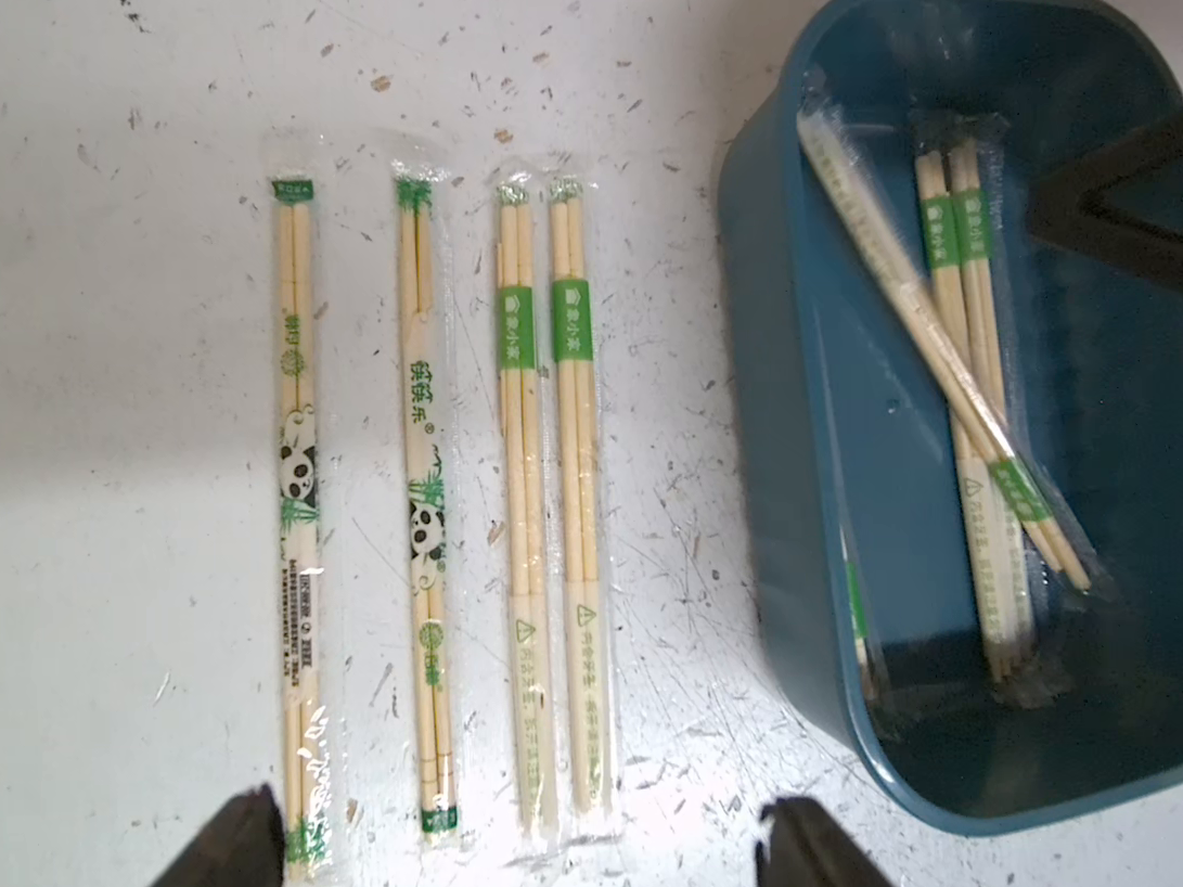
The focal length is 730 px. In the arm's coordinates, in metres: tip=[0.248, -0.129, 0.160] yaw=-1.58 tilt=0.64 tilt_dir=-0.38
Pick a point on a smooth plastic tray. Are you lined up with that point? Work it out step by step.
Smooth plastic tray: pixel (1038, 56)
Where the gripper would land if it went straight down: (409, 646)
Error right in the image ≈ 0.222 m
Error up in the image ≈ 0.195 m
Image right, in the arm's axes = (cos(yaw), sin(yaw)) = (cos(-1.58), sin(-1.58)) = (-0.009, -1.000)
Image up, in the arm's axes = (-sin(yaw), cos(yaw)) = (1.000, -0.009)
Move = error right · image right + error up · image up = 0.222 · (-0.009, -1.000) + 0.195 · (1.000, -0.009) = (0.193, -0.224) m
New position = tip + move = (0.248, -0.129) + (0.193, -0.224) = (0.441, -0.353) m
Length of the move = √(0.193² + (-0.224)²) = 0.296 m
Lined up (within 0.02 m)? 0.296 ≥ 0.02, so no
